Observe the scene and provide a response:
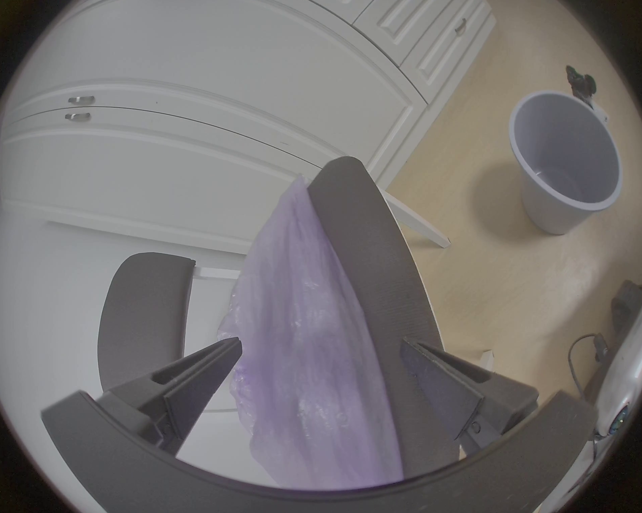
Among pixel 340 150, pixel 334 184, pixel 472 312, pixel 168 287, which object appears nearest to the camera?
pixel 334 184

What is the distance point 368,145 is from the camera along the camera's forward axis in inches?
19.46

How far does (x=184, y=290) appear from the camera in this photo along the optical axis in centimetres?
32.9

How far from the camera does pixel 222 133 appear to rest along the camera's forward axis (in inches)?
13.40

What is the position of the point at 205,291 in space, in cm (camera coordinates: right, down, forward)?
(-47.4, 14.3, 62.7)

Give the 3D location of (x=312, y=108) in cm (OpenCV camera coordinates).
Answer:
(-2.3, -38.4, 37.0)

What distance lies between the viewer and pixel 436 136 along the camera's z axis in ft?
1.58

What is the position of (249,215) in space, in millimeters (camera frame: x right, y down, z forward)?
(-229, -134, 530)

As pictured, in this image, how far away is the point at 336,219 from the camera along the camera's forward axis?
17.7 cm

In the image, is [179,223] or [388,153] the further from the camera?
[388,153]

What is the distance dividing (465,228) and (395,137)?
0.37 metres

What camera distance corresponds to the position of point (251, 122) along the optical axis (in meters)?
0.35

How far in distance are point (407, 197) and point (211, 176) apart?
63.5 centimetres

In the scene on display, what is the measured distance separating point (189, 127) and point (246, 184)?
21.9 cm

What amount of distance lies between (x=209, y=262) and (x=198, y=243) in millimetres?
85

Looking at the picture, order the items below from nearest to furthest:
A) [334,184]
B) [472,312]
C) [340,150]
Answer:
1. [334,184]
2. [472,312]
3. [340,150]

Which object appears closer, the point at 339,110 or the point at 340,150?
the point at 339,110

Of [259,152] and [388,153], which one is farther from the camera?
[388,153]

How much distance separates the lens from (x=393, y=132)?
1.581 feet

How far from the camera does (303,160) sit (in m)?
0.47

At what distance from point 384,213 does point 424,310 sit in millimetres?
86

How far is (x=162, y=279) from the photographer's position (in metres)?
0.31

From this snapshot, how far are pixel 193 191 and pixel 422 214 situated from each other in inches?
27.89
